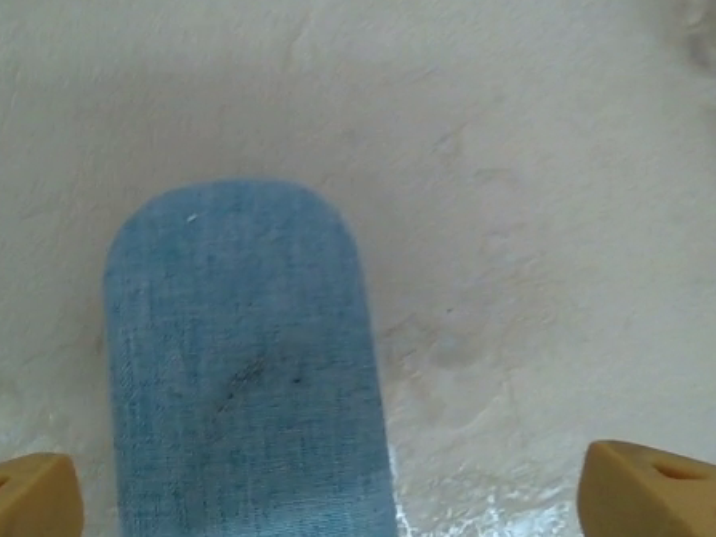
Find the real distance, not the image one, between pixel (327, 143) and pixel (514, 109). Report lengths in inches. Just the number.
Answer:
2.2
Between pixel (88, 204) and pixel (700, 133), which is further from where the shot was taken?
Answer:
pixel (700, 133)
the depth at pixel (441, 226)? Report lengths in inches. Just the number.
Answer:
6.9
